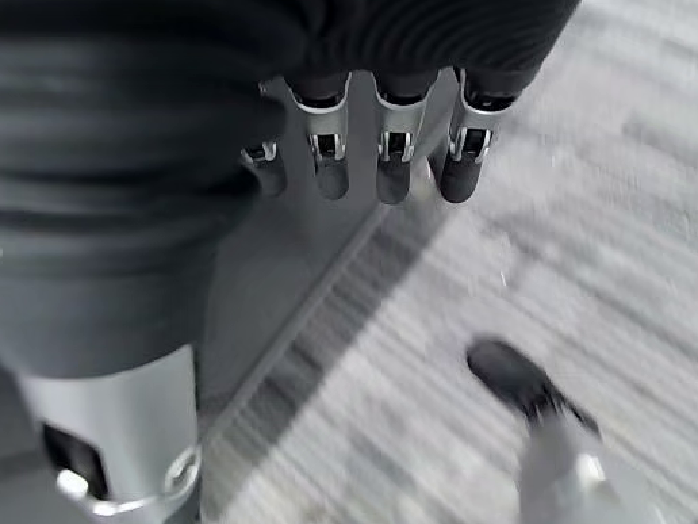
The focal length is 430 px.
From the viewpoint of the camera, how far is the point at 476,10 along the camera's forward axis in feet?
0.23

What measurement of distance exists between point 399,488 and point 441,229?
1.235 ft

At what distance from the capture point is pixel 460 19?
0.234ft

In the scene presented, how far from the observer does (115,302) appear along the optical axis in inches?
2.54

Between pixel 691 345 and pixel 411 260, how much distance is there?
1.200 ft

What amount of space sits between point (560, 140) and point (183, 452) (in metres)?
0.65

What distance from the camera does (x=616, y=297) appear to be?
54.2cm

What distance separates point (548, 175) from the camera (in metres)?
0.60

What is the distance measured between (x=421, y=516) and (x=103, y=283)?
2.057 ft

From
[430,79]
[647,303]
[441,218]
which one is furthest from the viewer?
[441,218]

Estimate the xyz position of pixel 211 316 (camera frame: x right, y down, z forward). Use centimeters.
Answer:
(-9.3, 3.7, 29.1)

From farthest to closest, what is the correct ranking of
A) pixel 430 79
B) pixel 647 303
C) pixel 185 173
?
pixel 647 303 > pixel 430 79 > pixel 185 173

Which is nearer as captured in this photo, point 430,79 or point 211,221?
point 211,221

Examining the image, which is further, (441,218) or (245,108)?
(441,218)

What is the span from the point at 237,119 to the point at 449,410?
1.906 feet

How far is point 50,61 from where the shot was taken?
5.0 cm

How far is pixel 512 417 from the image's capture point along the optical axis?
55.1cm

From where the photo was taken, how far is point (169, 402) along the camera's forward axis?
76mm

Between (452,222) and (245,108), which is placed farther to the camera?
(452,222)

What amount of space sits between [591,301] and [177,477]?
58.5 cm

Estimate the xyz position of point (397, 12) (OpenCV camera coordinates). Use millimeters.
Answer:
(8, -38, 70)

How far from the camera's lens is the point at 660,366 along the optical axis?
0.51 meters

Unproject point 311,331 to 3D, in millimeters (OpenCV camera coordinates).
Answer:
(-58, 110, 669)
